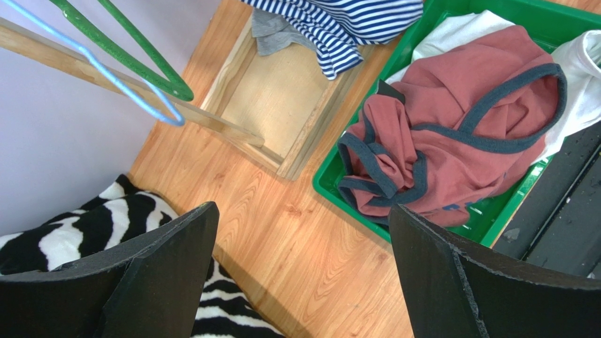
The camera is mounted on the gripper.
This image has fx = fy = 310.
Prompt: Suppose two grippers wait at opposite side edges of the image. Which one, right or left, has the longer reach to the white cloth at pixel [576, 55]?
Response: Left.

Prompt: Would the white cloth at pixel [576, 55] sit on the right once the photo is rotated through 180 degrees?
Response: No.

